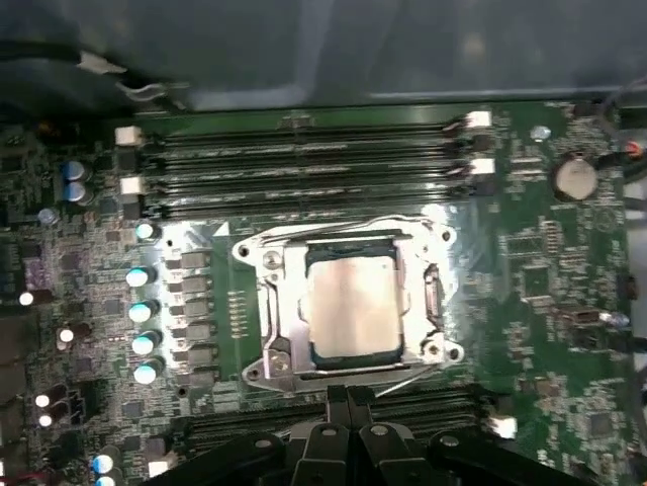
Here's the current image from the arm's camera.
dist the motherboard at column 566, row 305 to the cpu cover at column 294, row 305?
approx. 13.4 cm
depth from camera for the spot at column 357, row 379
approx. 18.3 cm
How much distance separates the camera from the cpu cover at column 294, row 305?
approx. 17.6 cm
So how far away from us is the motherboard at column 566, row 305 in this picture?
approx. 19.6 cm
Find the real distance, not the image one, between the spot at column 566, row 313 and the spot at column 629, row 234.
approx. 6.8 cm
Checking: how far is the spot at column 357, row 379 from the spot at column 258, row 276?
approx. 6.5 cm
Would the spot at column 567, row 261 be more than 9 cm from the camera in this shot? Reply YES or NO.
YES
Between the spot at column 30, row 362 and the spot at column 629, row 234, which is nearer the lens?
the spot at column 30, row 362
